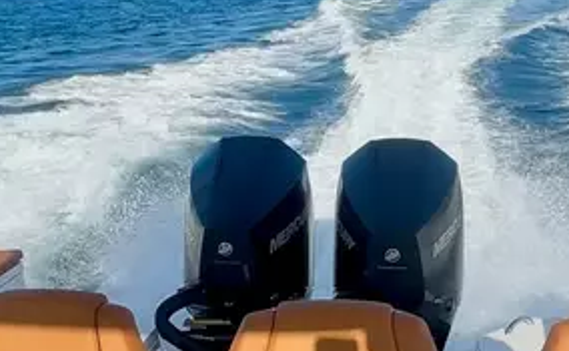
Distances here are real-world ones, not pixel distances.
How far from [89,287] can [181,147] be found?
330cm

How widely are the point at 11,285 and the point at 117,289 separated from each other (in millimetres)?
1848

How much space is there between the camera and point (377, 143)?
391cm

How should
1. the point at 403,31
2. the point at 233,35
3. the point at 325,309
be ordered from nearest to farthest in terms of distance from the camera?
the point at 325,309
the point at 403,31
the point at 233,35

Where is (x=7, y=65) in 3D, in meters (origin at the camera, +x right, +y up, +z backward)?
(-5.19, 2.06, -18.57)

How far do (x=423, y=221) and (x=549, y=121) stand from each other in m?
6.34

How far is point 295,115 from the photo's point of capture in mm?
10366

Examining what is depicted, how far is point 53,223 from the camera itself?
23.4 ft

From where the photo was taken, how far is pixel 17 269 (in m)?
3.88

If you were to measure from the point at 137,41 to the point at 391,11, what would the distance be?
5.52m

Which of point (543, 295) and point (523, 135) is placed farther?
point (523, 135)

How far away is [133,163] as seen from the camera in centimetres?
844

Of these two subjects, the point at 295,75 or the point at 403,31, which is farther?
the point at 403,31

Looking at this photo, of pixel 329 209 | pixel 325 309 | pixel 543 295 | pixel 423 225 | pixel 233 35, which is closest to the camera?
pixel 325 309

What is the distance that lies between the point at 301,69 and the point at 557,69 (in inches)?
131

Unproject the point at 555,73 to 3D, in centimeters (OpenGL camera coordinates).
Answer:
(325, 122, -1184)

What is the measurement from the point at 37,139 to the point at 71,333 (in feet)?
25.6

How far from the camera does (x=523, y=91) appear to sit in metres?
10.8

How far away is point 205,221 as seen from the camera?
12.0 ft

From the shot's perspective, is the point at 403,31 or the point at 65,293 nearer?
the point at 65,293

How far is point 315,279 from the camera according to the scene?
4825mm

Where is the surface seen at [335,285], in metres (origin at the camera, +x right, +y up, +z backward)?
(0.19, -0.41, -3.68)

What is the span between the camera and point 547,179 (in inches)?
300
